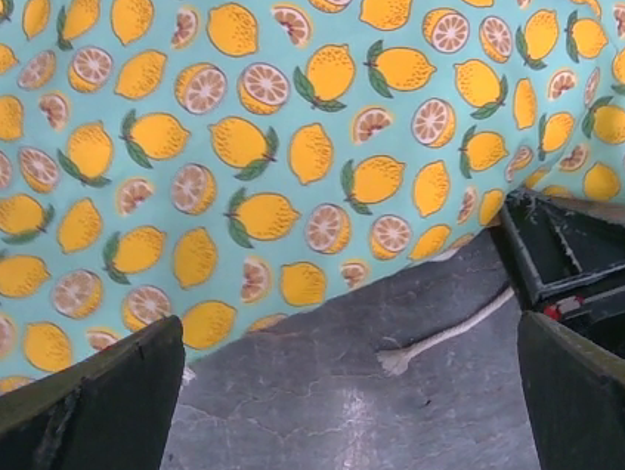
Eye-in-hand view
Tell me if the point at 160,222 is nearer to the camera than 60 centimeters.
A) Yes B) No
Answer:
A
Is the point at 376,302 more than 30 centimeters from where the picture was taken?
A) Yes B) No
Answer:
A
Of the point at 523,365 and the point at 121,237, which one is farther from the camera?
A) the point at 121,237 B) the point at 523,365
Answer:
A
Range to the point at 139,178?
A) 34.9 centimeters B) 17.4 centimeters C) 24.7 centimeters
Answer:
C
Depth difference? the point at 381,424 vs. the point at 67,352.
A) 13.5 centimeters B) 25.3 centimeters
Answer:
A
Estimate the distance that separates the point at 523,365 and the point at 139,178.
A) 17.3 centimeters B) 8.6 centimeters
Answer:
A
